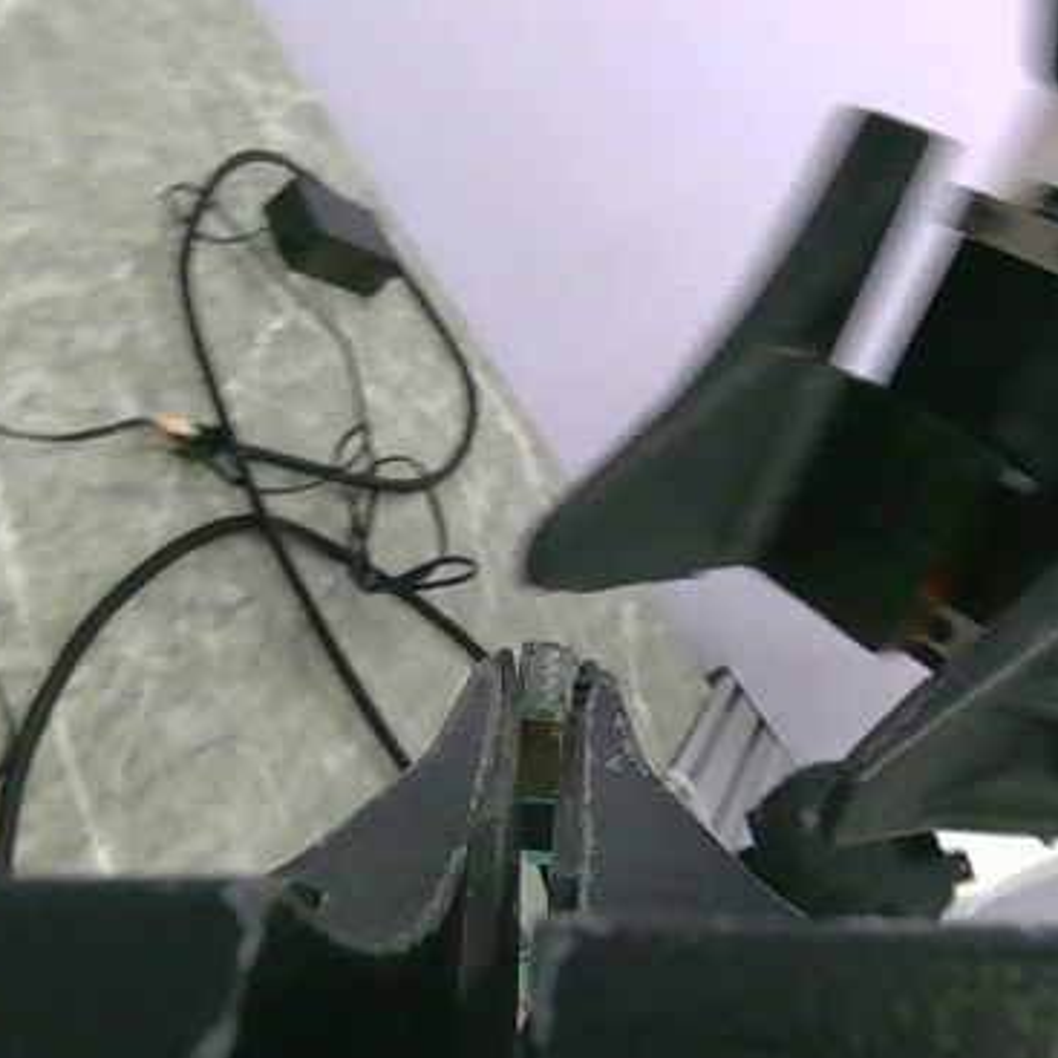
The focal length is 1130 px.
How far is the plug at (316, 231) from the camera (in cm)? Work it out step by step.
Actual size ≈ 8.0 cm
Endpoints: (268, 202), (393, 279)
Size in pixels = √((393 − 268)² + (279 − 202)²) = 147 px
Depth = focal length × actual size ÷ size in pixels = 1130 × 8.0 ÷ 147 = 61.5 cm
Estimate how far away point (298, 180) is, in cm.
60.6
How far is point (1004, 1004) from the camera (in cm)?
3.2
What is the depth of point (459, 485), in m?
0.639
